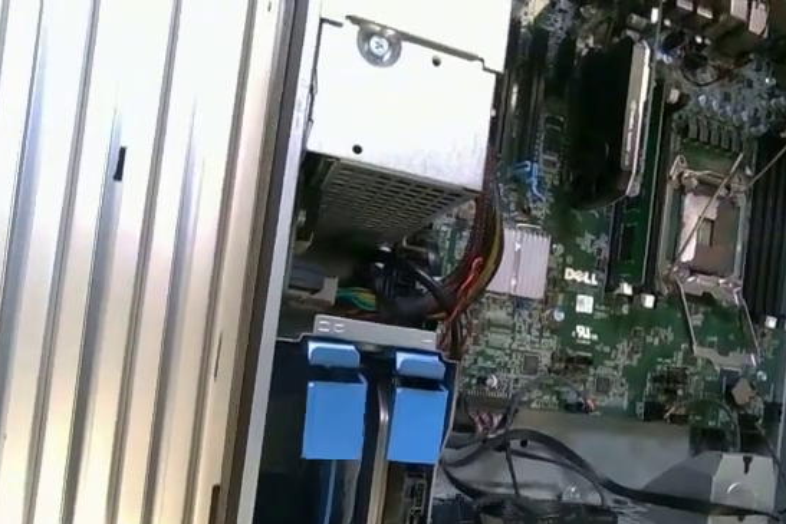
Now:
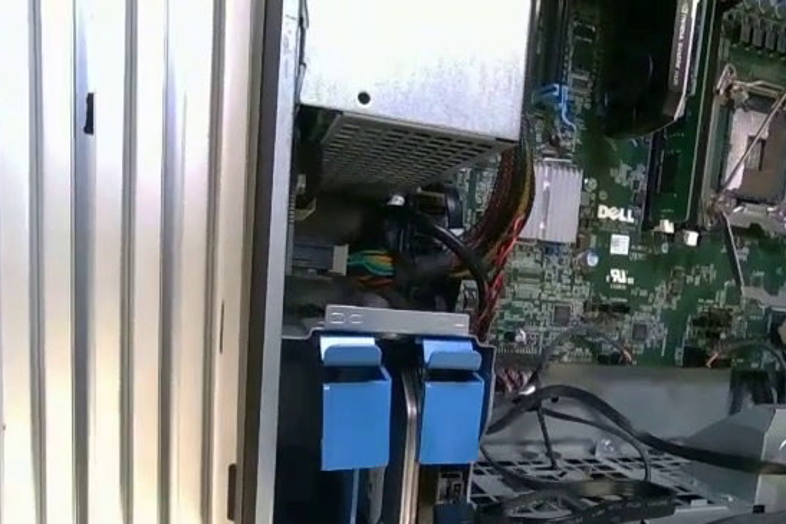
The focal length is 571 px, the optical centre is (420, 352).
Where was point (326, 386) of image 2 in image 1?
[311, 384]
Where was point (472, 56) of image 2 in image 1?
[445, 124]
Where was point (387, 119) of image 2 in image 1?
[374, 167]
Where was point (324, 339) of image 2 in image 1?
[311, 343]
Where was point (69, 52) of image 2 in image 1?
[109, 112]
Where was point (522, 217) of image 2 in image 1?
[492, 266]
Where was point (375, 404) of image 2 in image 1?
[352, 404]
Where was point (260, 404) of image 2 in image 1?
[254, 388]
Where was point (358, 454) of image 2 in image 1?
[335, 449]
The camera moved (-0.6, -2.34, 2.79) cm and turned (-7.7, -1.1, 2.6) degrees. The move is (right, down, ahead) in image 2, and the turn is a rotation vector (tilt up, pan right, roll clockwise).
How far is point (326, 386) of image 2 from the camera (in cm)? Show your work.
In image 1: (311, 384)
Lens distortion: small
Corrected for the turn = (311, 384) rotated by (7.7, 1.1, -2.6) degrees = (322, 312)
Shift in y = 312 - 386 = -74 px
Pixels from centre = 312 - 352 = -40 px
Depth = (focal length · move down - pixels from centre · move ahead) / shift = (571 · (-2.34) - (-40) · 2.79) / (-74) = (-1336.14 - (-111.6)) / (-74) = -1224.54 / (-74) = 16.5 cm
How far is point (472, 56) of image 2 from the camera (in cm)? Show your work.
In image 1: (445, 124)
Lens distortion: small
Corrected for the turn = (445, 124) rotated by (7.7, 1.1, -2.6) degrees = (445, 28)
Shift in y = 28 - 56 = -28 px
Pixels from centre = 28 - 352 = -324 px
Depth = (focal length · move down - pixels from centre · move ahead) / shift = (571 · (-2.34) - (-324) · 2.79) / (-28) = (-1336.14 - (-903.96)) / (-28) = -432.18 / (-28) = 15.4 cm
